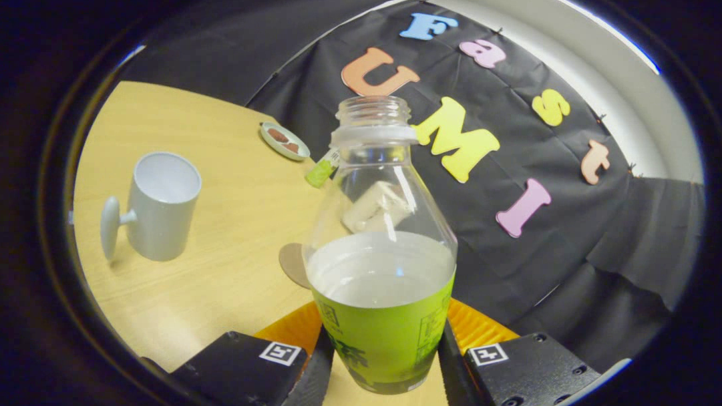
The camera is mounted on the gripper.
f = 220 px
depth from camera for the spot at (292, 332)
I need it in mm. About 88 millimeters
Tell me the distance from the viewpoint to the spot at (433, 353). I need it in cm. About 8.7 centimeters
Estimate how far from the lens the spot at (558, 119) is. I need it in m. About 0.599 meters
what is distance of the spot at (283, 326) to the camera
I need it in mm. About 93 millimeters
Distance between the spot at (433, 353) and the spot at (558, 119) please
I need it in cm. About 115.3 centimeters
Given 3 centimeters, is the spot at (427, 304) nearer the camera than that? No
